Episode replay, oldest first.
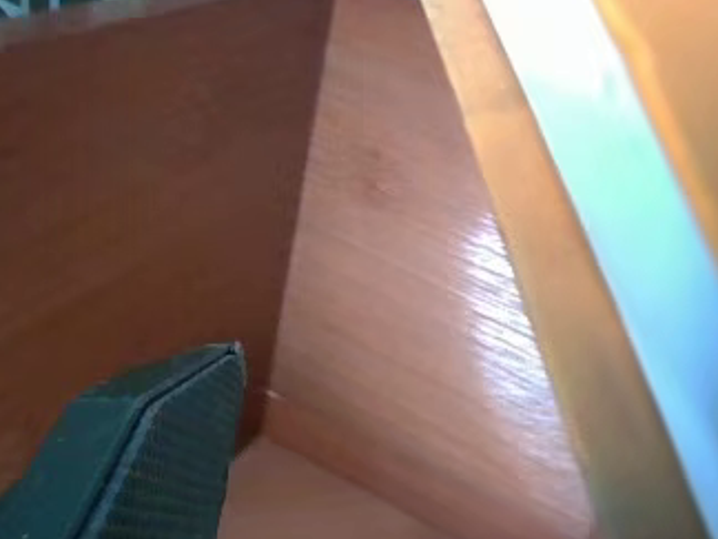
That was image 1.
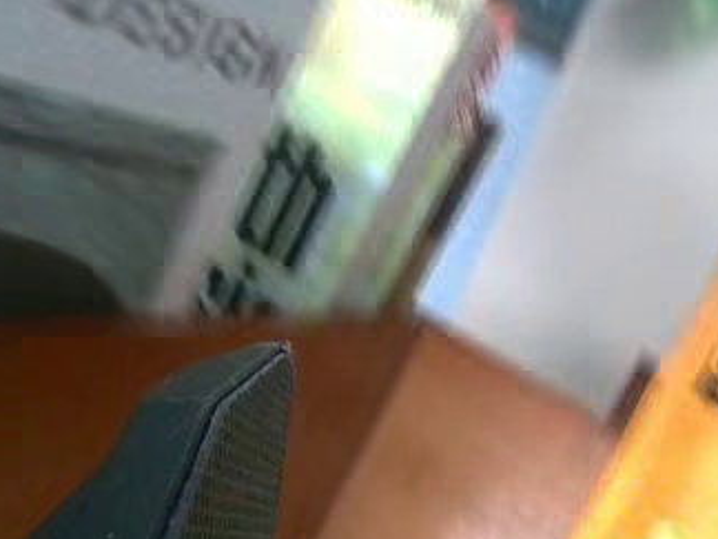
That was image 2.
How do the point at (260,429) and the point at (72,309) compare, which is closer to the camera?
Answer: the point at (260,429)
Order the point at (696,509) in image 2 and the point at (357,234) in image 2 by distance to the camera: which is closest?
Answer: the point at (696,509) in image 2
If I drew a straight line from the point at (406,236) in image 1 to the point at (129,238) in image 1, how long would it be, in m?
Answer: 0.089m
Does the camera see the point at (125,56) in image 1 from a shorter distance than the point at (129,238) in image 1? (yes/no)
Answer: yes
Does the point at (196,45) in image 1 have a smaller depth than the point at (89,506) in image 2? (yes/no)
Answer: no
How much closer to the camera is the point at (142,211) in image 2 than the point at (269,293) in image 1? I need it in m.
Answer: 0.100m
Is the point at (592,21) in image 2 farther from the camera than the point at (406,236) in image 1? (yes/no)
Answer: yes
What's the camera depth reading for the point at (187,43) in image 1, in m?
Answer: 0.196m
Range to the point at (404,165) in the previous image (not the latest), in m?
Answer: 0.256m
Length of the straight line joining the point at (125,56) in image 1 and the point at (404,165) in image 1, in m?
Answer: 0.097m
